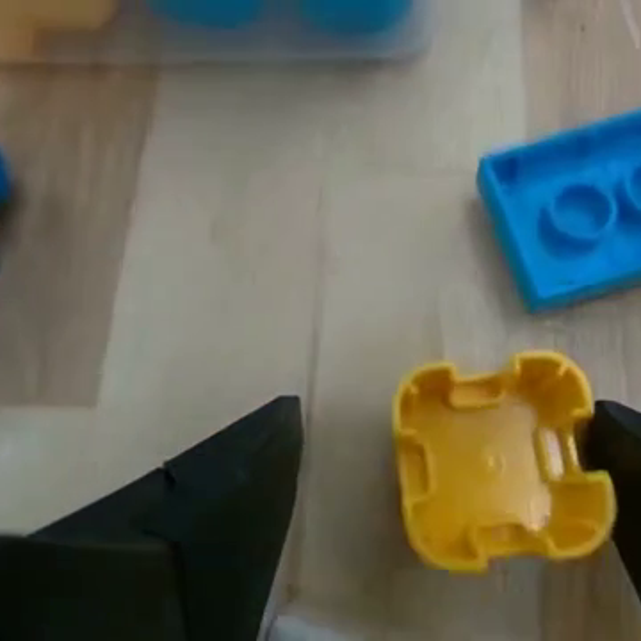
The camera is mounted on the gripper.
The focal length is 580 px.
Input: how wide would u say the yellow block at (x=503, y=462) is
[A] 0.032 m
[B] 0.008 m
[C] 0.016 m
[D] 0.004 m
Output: [A] 0.032 m
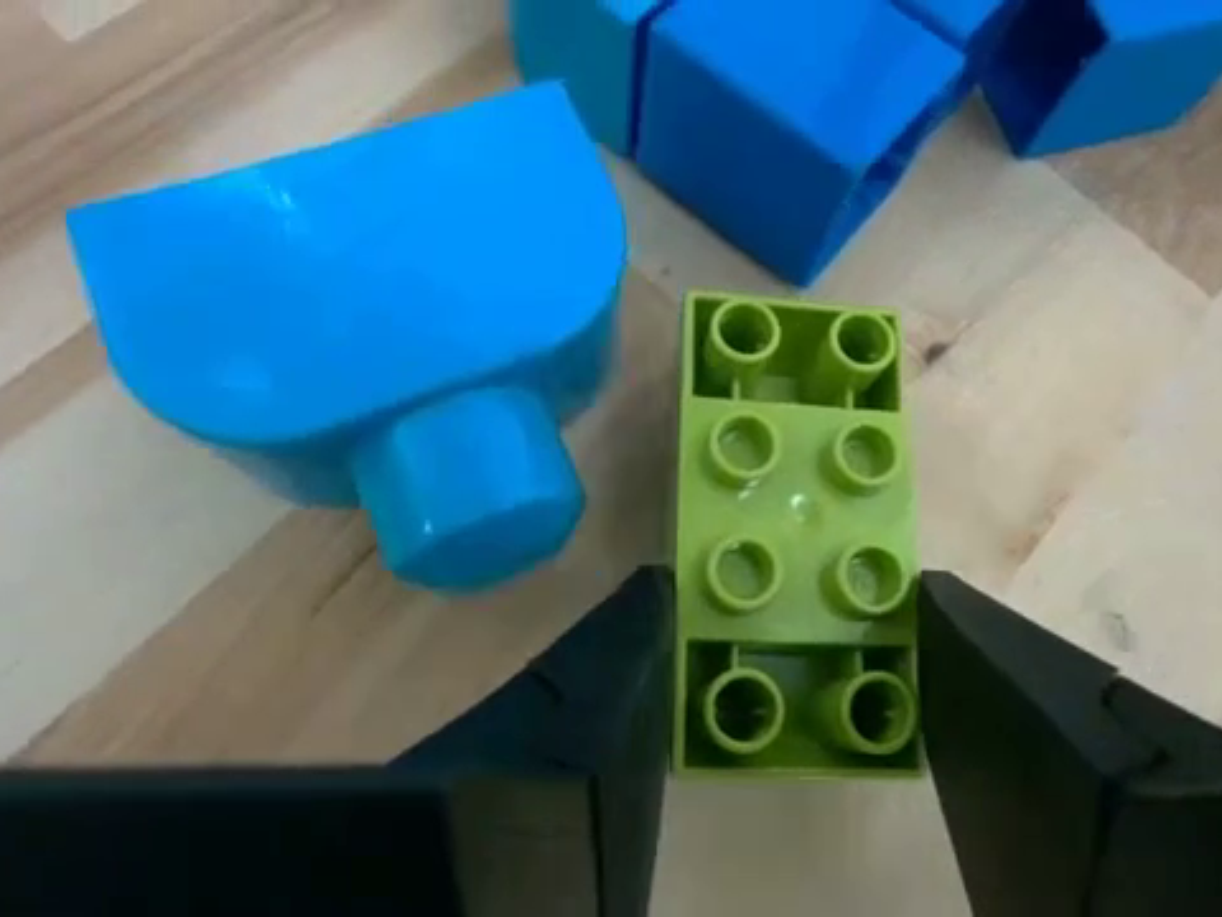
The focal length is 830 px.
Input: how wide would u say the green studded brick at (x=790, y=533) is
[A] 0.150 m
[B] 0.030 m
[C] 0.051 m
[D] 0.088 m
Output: [B] 0.030 m
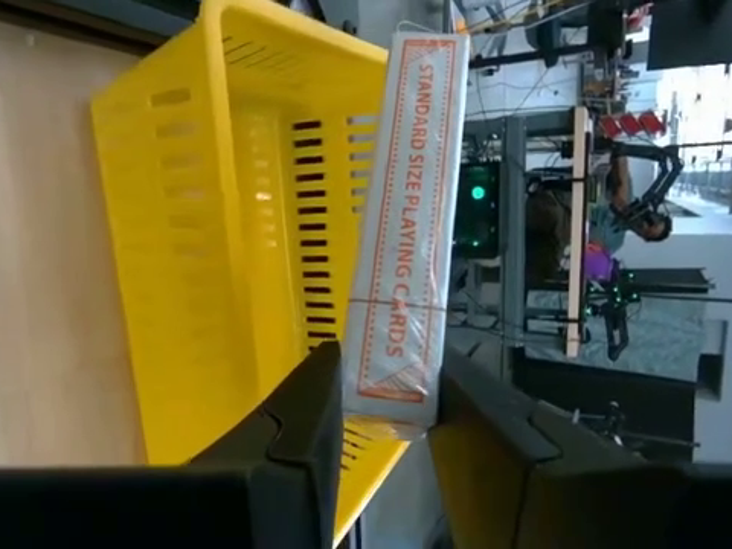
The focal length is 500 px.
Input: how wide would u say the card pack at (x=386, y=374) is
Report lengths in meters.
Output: 0.017 m.
